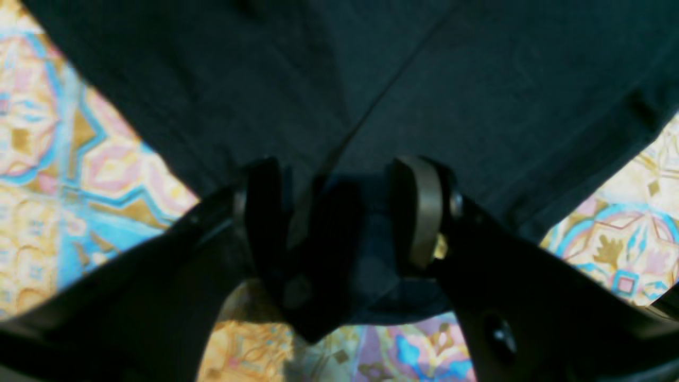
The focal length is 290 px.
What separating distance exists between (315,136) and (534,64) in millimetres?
110

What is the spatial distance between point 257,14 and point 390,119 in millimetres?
81

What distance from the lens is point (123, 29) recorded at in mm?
140

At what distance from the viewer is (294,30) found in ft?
0.451

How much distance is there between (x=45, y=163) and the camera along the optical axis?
0.154 metres

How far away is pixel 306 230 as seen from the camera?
0.501ft

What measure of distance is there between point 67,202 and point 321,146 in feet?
0.477

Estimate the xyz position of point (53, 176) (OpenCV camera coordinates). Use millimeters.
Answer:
(-159, -10, 155)

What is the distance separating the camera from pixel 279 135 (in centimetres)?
14.6

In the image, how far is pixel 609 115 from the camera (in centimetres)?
13.8

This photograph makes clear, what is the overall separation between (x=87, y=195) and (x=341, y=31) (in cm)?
16.1

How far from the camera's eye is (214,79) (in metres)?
0.143

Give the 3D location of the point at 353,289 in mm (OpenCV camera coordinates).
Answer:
(5, 51, 155)

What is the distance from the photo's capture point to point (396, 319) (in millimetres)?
160

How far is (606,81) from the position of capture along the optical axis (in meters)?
0.136

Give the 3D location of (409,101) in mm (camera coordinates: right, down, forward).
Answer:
(31, -45, 140)

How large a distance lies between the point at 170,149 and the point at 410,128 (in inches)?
4.86

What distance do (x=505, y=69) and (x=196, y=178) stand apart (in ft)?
0.535
